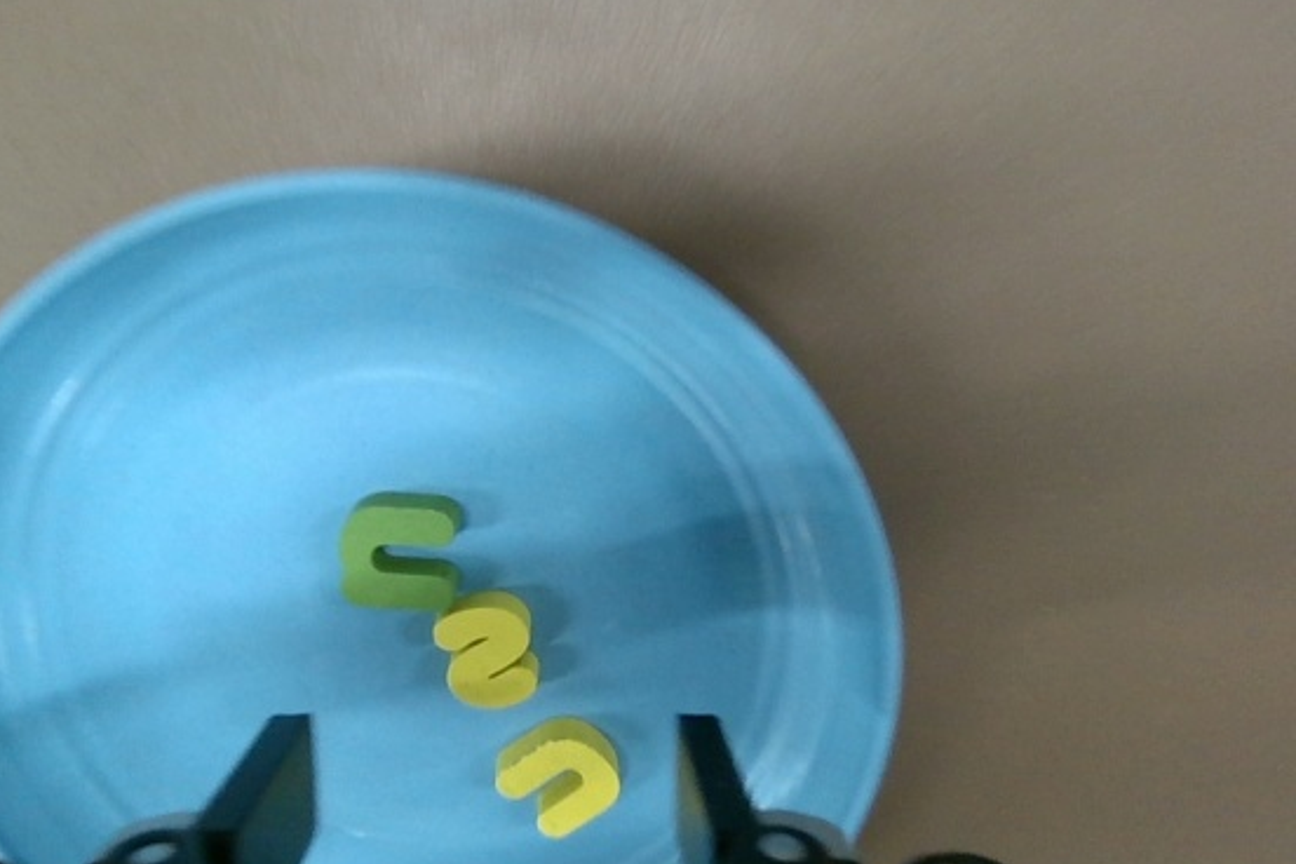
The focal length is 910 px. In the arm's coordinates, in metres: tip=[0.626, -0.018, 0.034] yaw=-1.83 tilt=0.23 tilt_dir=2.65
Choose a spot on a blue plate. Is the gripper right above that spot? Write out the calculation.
Blue plate: at (146, 454)
Where the gripper would land: (511, 655)
Error right in the picture ≈ -0.077 m
Error up in the picture ≈ 0.044 m
Picture right, in the arm's axes = (cos(yaw), sin(yaw)) = (cos(-1.83), sin(-1.83)) = (-0.256, -0.967)
Picture up, in the arm's axes = (-sin(yaw), cos(yaw)) = (0.967, -0.256)
Move = error right · picture right + error up · picture up = -0.077 · (-0.256, -0.967) + 0.044 · (0.967, -0.256) = (0.062, 0.063) m
New position = tip + move = (0.626, -0.018) + (0.062, 0.063) = (0.688, 0.045) m
Length of the move = √(0.062² + 0.063²) = 0.088 m
Lined up (within 0.02 m)? 0.088 ≥ 0.02, so no
